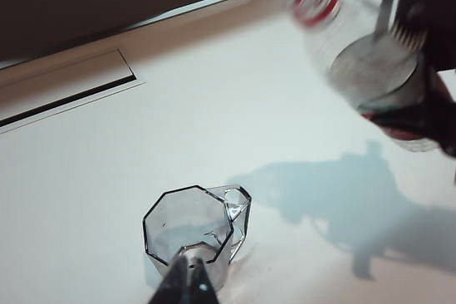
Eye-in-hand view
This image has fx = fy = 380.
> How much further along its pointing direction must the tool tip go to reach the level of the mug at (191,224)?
22.6 cm
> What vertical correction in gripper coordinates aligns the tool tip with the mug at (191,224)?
20.4 cm down
